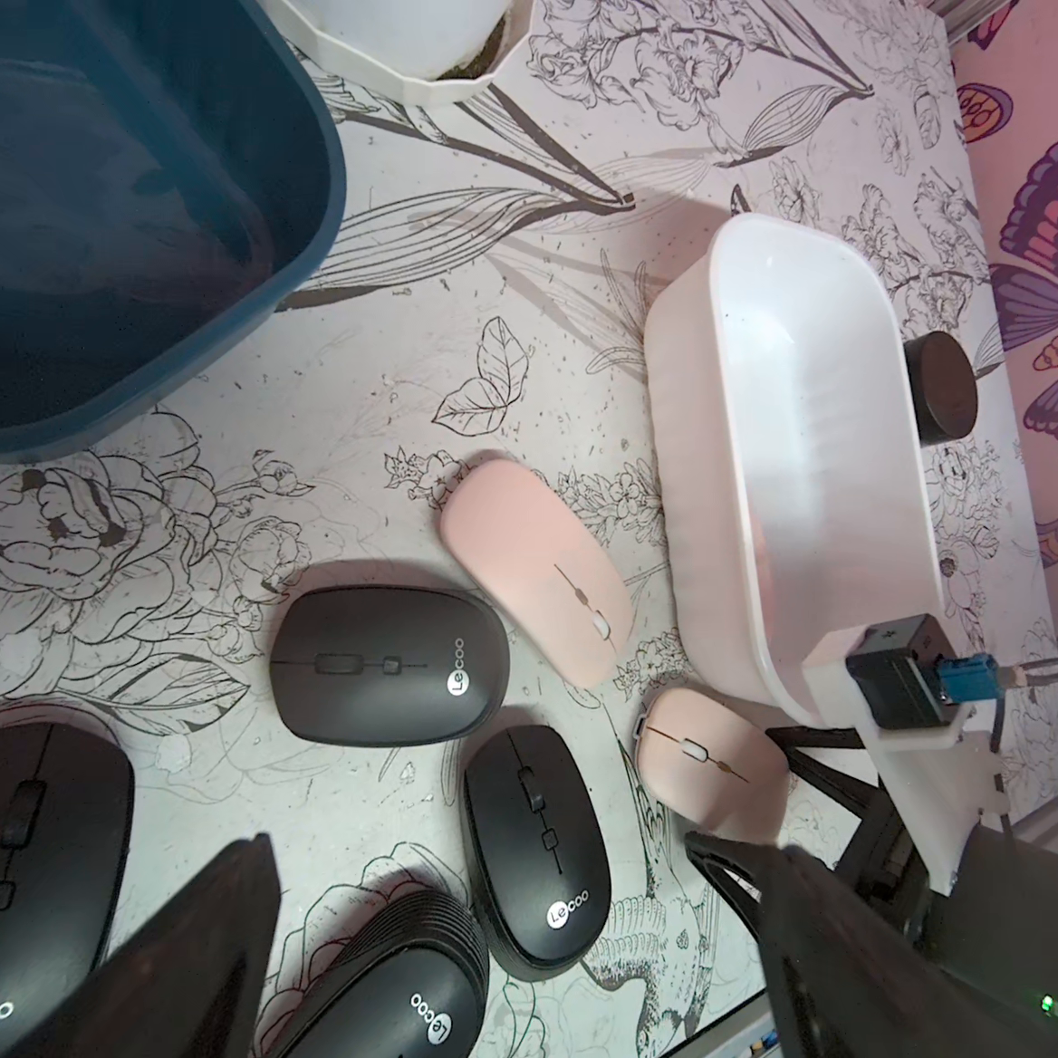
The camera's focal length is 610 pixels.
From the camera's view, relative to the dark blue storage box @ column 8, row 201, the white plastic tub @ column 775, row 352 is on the right.
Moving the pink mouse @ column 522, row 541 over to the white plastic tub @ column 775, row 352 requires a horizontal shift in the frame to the right.
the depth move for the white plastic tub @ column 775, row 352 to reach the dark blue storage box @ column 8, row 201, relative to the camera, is closer
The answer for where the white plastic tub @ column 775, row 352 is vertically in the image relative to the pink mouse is up.
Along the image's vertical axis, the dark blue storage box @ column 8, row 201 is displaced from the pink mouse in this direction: up.
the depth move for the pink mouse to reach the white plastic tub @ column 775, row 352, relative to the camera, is farther
